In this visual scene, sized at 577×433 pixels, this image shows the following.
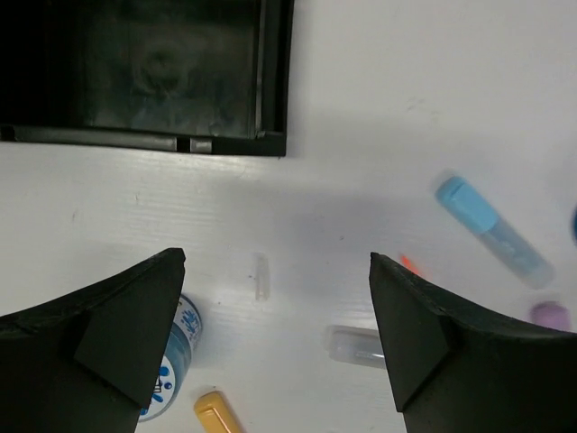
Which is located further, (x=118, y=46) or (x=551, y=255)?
(x=551, y=255)

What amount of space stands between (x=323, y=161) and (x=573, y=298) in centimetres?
24.5

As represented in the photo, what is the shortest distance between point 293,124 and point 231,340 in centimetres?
18.1

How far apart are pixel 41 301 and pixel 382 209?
28.0cm

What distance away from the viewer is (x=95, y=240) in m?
0.272

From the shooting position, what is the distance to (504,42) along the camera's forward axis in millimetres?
258

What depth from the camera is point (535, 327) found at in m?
0.073

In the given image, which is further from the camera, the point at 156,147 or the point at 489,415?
the point at 156,147

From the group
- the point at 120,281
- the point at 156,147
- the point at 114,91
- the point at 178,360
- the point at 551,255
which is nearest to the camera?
the point at 120,281

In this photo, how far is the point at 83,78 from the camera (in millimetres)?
249

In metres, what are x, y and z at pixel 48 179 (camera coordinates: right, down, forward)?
(-0.180, -0.031, 0.262)

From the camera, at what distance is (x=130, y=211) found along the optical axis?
10.59 inches

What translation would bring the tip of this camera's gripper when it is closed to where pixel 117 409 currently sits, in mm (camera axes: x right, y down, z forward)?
(-40, 35, -55)

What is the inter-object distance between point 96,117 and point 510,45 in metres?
0.308

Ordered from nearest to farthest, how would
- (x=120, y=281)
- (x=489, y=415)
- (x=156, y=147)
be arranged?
(x=489, y=415) → (x=120, y=281) → (x=156, y=147)

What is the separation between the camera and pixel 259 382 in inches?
11.85

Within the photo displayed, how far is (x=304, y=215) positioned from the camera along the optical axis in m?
0.275

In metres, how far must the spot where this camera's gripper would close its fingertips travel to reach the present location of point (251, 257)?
0.133

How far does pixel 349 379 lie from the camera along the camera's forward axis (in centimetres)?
30.4

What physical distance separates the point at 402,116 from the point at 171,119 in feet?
0.560

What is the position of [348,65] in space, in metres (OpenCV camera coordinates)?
(0.044, -0.112, 0.256)

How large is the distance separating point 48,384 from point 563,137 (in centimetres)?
34.5

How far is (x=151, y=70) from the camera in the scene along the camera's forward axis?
9.87 inches

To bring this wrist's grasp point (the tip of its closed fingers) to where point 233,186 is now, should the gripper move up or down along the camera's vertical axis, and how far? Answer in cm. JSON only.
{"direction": "up", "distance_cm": 4.2}

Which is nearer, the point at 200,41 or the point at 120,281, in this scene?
the point at 120,281

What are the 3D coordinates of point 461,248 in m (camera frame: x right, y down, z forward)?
(0.140, 0.023, 0.285)

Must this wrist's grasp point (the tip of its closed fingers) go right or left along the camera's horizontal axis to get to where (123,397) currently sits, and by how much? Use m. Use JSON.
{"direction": "left", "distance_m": 0.040}
